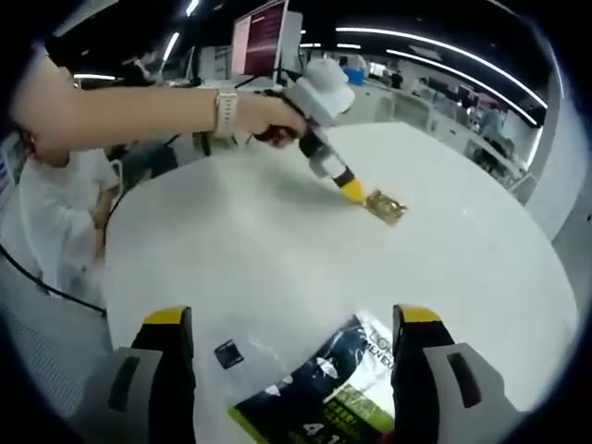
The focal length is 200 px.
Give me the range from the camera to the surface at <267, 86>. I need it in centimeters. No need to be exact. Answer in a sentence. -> Along the camera's viewing axis, the surface at <267, 86> is 35 cm out.
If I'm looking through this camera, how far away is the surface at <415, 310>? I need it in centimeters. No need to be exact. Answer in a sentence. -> From where the picture was taken, the surface at <415, 310> is about 9 cm away.
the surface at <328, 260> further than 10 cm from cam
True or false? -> true
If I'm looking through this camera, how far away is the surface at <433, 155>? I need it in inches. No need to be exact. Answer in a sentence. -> The z-distance from the camera to the surface at <433, 155> is 20 in.
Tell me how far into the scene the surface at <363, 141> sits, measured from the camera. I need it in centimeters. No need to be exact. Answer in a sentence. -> From the lens, the surface at <363, 141> is about 49 cm away.
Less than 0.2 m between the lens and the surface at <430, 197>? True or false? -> false
